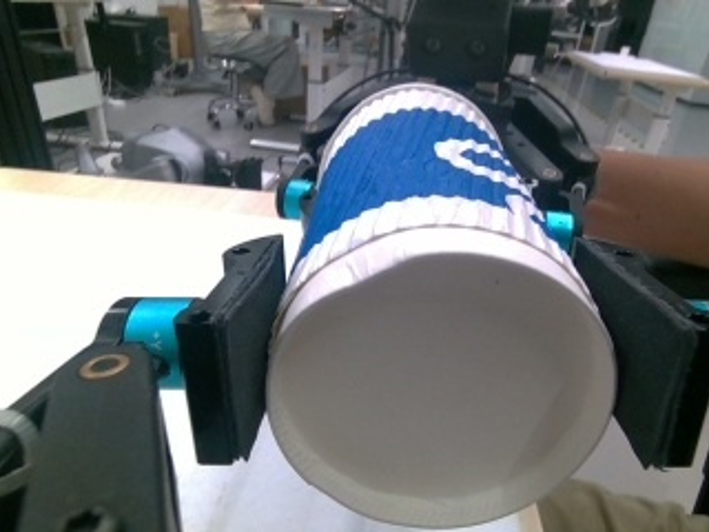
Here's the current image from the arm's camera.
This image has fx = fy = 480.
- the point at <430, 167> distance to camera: 9.5 cm.
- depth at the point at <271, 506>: 22.7 cm.
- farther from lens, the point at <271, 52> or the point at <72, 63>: The point at <271, 52>.
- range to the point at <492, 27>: 18.6 cm.
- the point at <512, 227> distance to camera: 7.6 cm.
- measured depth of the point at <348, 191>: 9.8 cm.
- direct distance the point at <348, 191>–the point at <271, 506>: 18.6 cm.
